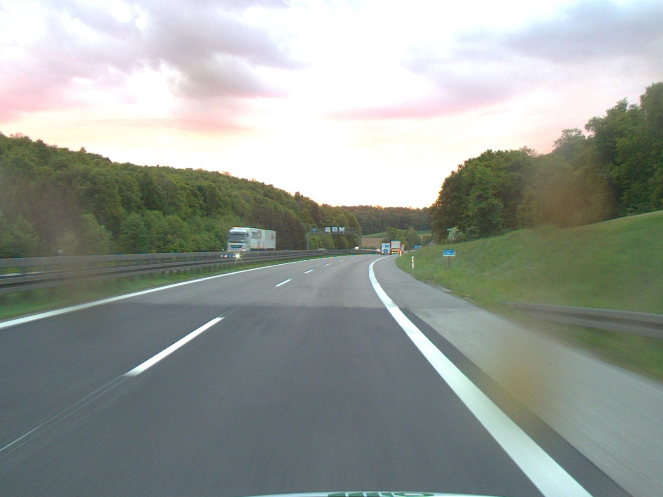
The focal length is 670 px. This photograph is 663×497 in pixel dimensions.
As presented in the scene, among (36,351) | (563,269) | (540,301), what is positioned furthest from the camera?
(563,269)

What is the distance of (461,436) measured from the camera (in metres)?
5.70

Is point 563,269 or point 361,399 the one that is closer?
point 361,399

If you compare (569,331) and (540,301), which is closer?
(569,331)

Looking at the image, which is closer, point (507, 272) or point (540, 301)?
point (540, 301)

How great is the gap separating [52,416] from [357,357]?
4.49 meters

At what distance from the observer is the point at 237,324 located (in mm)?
13499

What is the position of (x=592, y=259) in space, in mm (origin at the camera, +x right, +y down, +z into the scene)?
(7533, 298, 19160)

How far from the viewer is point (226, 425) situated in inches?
237

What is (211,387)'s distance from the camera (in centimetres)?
755

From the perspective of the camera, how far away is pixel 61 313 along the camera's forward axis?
50.8 feet

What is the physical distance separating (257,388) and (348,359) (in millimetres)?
2124

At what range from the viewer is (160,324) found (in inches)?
533

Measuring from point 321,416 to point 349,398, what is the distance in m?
0.83

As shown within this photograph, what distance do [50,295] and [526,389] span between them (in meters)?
14.0

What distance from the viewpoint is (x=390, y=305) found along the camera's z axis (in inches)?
726

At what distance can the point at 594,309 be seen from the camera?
1291 cm

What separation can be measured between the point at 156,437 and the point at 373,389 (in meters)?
2.68

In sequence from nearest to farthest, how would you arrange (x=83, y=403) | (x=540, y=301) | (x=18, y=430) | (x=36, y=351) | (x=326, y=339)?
(x=18, y=430) → (x=83, y=403) → (x=36, y=351) → (x=326, y=339) → (x=540, y=301)

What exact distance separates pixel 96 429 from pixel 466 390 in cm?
383

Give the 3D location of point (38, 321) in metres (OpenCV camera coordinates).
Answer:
(-6.03, 1.43, 13.91)

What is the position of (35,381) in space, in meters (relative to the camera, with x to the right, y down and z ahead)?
(-3.48, 1.49, 7.96)

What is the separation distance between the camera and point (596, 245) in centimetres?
2156
